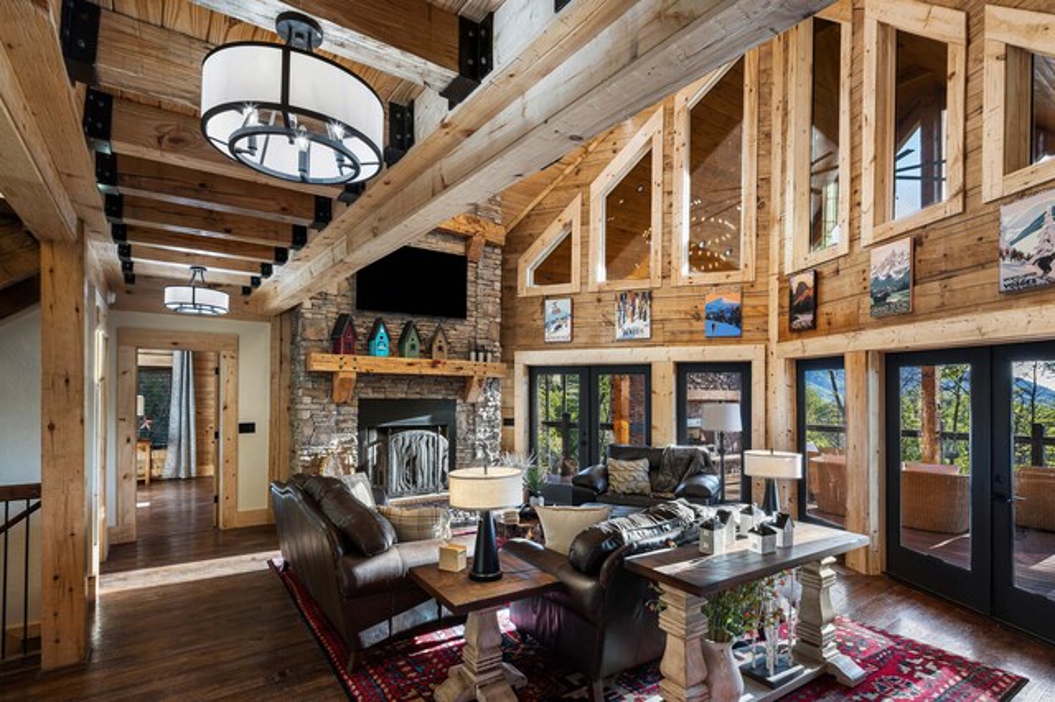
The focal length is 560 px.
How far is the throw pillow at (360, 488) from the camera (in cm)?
479.9
